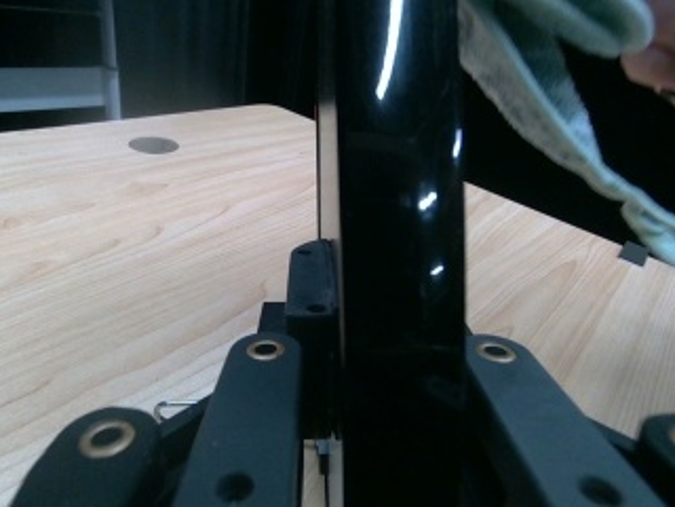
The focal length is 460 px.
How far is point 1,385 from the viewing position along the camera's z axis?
193 millimetres

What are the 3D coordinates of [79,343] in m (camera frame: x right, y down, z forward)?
(-0.131, 0.045, 0.223)

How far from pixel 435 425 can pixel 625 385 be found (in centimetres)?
27.1

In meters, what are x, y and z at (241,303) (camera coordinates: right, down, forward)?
(-0.059, 0.030, 0.275)

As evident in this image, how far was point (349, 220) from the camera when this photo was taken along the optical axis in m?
0.062

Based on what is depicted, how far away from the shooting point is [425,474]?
0.065 m

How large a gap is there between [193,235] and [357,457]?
0.289 meters

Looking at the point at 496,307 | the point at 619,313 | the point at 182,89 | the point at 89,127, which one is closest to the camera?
the point at 496,307

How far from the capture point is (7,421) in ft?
0.591

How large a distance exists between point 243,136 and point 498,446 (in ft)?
1.707

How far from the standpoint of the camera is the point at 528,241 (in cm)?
43.2

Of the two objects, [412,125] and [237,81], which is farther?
[237,81]

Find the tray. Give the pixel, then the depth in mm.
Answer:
(399, 212), 63 mm

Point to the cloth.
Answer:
(557, 117)

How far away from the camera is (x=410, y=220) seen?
6.3cm

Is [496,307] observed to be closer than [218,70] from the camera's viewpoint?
Yes

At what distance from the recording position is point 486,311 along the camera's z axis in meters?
0.319

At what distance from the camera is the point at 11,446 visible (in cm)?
17.2

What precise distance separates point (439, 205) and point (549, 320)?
29.9 cm
